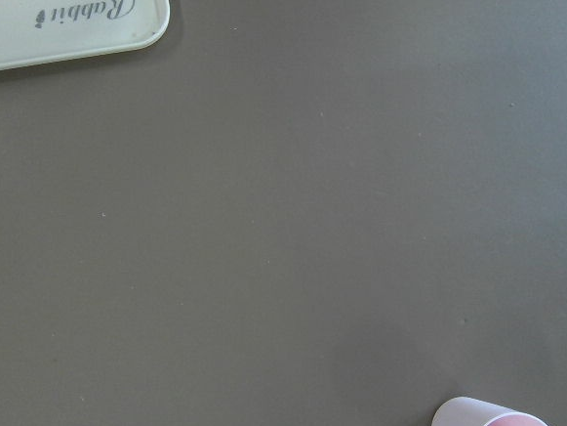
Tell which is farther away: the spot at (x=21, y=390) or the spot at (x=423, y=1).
the spot at (x=423, y=1)

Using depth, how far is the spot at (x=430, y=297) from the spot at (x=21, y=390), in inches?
13.6 in

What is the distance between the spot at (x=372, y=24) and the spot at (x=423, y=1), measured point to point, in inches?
2.3 in

